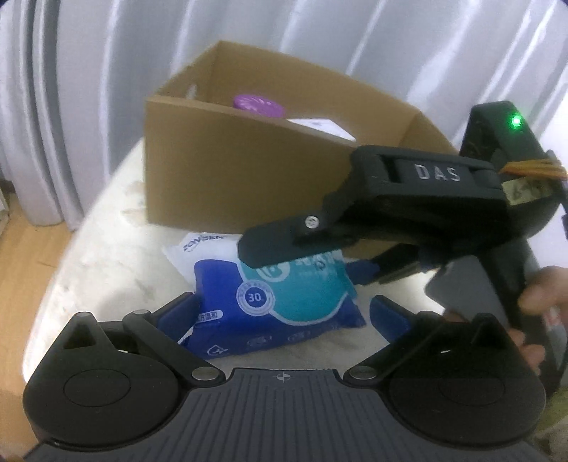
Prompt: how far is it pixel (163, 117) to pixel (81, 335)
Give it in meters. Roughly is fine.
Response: Roughly 0.15 m.

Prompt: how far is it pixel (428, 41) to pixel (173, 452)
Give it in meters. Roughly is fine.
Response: Roughly 0.69 m.

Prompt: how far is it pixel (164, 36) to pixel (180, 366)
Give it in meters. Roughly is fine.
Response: Roughly 0.62 m.

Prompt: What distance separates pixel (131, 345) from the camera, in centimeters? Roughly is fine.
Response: Roughly 8 cm.

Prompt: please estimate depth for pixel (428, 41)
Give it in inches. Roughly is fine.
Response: Roughly 16 in.

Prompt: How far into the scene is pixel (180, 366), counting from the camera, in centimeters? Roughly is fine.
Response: Roughly 6 cm.

